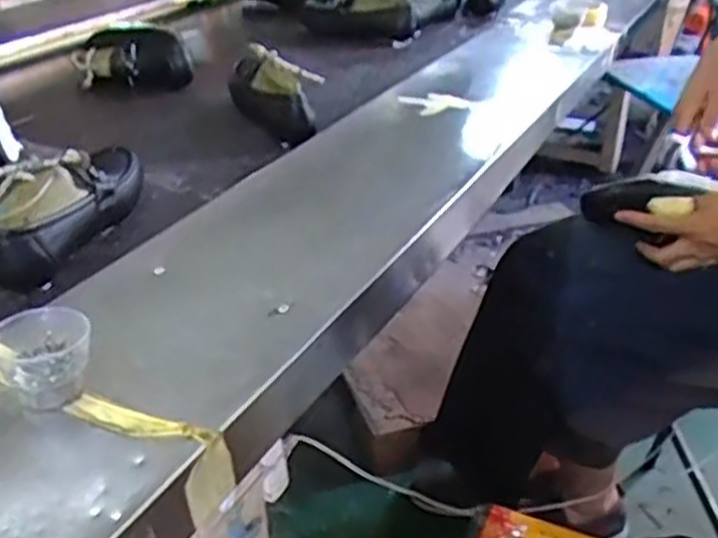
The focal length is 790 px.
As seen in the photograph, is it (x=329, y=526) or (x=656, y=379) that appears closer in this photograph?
(x=656, y=379)

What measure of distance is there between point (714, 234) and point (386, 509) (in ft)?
2.44

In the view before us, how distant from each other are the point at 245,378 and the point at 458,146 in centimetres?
59.5

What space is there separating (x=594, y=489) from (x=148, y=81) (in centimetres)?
96.1

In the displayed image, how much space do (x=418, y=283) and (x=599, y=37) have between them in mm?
927

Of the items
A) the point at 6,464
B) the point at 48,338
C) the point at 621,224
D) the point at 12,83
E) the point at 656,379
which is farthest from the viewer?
the point at 12,83

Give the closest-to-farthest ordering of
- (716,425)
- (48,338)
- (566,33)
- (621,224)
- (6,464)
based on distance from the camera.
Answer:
(6,464), (48,338), (621,224), (716,425), (566,33)

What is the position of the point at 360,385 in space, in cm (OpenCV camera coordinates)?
(0.2, 22.4, 150.9)

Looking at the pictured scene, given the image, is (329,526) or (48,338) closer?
(48,338)

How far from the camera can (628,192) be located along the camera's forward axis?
1.00 m

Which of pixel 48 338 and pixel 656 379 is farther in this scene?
pixel 656 379

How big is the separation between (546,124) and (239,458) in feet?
2.83

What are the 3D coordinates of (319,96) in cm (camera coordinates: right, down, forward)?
(-5.9, -26.1, 119.6)

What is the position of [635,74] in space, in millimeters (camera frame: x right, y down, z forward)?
(560, -394, 1580)

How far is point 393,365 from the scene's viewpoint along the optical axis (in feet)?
5.16

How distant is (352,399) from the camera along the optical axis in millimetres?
1469

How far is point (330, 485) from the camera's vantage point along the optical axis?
139.2 cm

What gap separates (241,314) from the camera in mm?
643

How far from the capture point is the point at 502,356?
37.93 inches

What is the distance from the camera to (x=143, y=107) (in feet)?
4.08

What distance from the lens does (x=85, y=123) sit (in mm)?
1268

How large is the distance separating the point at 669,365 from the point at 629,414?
10.8 centimetres

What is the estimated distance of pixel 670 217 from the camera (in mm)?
961
